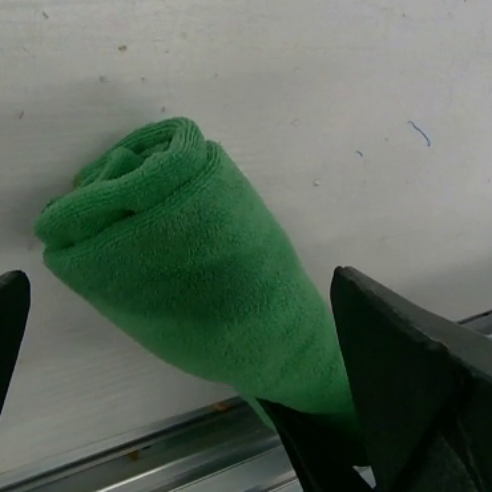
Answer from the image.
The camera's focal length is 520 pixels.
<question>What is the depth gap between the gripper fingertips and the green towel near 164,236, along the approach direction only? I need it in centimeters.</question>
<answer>around 2.0cm</answer>
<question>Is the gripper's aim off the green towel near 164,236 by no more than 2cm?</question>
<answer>yep</answer>
